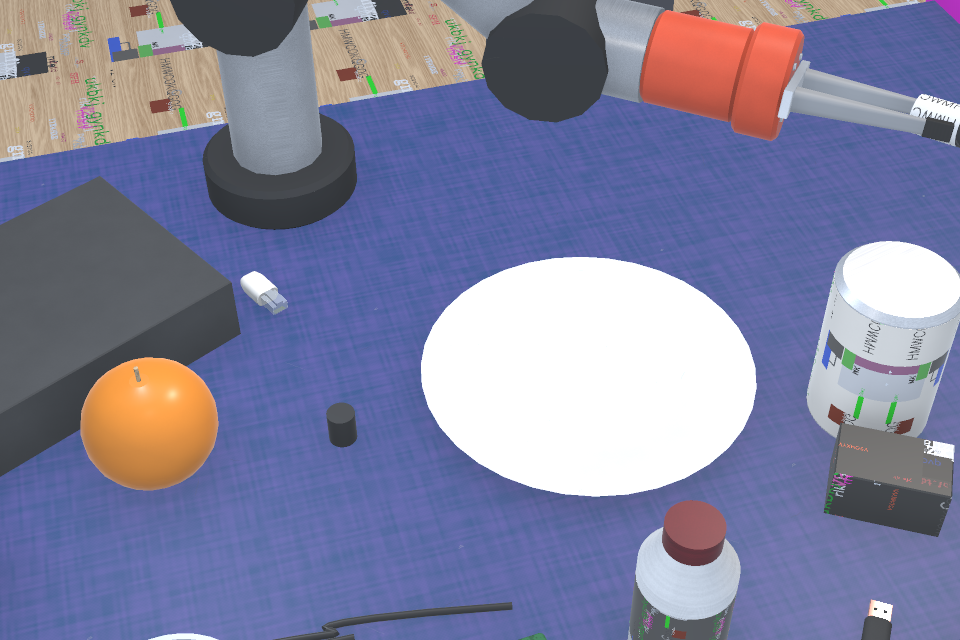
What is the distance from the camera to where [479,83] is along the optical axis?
1116 millimetres

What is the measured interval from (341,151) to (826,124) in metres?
0.386

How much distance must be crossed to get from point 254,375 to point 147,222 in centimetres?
13.5

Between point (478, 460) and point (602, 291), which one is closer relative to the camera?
point (478, 460)

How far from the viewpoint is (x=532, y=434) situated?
0.829m

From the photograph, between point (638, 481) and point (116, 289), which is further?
point (116, 289)

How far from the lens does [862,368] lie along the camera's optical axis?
30.65 inches

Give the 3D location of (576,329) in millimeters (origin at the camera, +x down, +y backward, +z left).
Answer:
(6, -896, -64)

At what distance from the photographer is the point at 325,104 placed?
2730mm

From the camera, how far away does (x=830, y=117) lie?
2.826ft

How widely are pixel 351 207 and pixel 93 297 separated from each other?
0.217 metres

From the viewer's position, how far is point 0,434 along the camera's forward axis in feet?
2.608

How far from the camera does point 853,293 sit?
76.3cm

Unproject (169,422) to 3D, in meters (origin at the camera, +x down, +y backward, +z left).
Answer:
(0.058, -0.761, 0.175)

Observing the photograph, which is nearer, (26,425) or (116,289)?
(26,425)

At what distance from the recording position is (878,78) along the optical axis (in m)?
1.117

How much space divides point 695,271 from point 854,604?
283mm

